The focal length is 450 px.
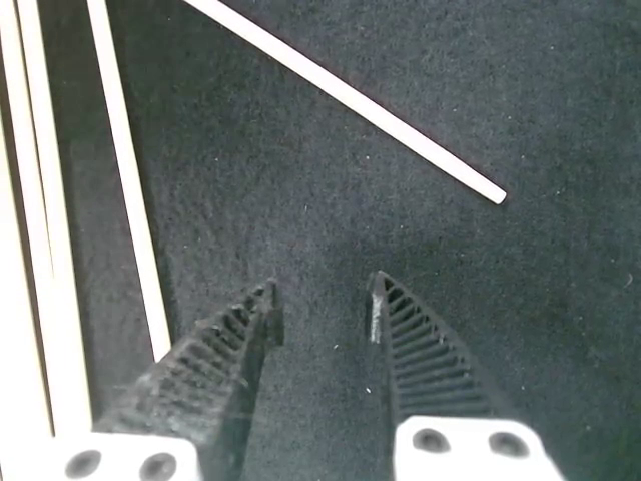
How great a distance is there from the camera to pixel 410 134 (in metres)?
0.16

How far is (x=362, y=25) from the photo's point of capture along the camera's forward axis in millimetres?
160

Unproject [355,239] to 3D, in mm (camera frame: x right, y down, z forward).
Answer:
(14, 2, 159)

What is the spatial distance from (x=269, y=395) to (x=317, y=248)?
0.177ft

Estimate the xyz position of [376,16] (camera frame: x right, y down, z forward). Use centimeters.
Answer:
(2.2, -7.6, 16.0)

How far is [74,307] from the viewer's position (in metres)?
0.16

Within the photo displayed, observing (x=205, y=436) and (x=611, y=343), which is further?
(x=611, y=343)

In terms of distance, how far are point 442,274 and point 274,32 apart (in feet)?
0.34

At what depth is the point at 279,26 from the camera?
161mm

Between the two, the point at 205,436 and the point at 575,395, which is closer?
the point at 205,436

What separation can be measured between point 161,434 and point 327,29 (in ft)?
0.45

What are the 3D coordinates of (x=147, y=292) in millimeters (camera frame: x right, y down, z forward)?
(-59, 21, 161)

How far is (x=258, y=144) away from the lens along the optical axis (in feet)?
0.53

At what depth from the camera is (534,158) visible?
15.9 centimetres

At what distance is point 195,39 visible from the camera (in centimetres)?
16.1

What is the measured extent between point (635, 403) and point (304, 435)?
115mm

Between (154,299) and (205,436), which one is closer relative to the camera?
(205,436)

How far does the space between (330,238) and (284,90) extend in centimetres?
5.5

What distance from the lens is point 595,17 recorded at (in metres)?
0.16

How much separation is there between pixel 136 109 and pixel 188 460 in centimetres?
12.7

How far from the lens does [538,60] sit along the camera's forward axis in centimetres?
15.9
